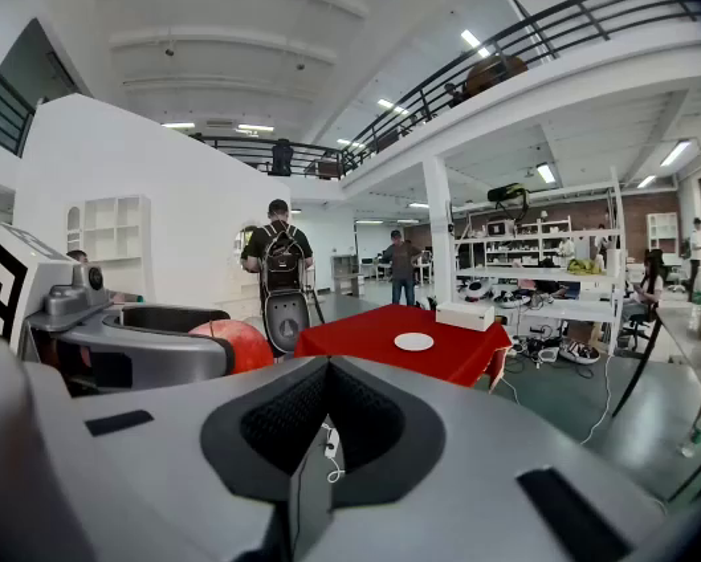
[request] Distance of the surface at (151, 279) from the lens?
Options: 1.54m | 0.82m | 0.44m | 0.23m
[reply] 1.54m
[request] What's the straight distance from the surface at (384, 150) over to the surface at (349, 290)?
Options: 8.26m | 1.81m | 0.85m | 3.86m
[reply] 3.86m
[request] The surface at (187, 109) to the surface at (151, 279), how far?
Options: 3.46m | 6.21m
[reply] 6.21m
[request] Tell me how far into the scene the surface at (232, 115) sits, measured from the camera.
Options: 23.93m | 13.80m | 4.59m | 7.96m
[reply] 4.59m
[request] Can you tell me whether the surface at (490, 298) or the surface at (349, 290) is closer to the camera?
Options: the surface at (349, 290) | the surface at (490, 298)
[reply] the surface at (490, 298)
